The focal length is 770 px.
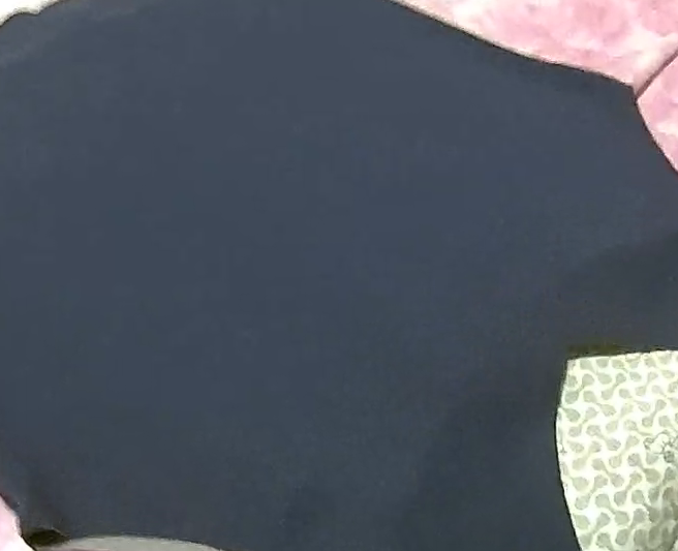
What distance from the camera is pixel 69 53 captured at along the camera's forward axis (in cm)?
50.3

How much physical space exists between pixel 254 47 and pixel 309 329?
0.252 metres

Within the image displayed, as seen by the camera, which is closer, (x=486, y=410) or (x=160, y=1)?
(x=486, y=410)

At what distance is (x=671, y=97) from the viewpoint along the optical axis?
482 mm

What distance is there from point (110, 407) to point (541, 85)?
1.085 feet

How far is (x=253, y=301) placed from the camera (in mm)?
345

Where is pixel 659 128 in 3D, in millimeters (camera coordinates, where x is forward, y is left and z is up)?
(456, -204, 99)

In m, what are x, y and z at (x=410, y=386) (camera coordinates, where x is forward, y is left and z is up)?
(0.310, -0.029, -0.044)

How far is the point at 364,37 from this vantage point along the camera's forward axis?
20.28 inches

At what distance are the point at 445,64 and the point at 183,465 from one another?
323 millimetres

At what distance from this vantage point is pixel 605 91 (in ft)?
1.526

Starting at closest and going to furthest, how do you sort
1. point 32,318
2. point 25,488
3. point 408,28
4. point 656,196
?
point 25,488 → point 32,318 → point 656,196 → point 408,28

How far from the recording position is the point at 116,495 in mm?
278

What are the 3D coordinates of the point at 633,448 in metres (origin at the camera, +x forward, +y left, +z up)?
(0.292, -0.121, -0.067)

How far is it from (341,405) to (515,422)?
0.071 meters

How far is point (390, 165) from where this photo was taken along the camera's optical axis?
1.360ft

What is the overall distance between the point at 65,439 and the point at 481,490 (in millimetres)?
168

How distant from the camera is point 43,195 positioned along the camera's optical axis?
40.1 centimetres

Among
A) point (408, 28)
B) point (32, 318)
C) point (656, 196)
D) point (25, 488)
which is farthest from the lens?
point (408, 28)

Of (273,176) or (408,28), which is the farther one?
(408,28)

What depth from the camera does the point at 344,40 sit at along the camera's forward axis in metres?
0.513

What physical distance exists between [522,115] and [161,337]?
0.254 meters

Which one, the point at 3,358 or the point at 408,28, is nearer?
the point at 3,358
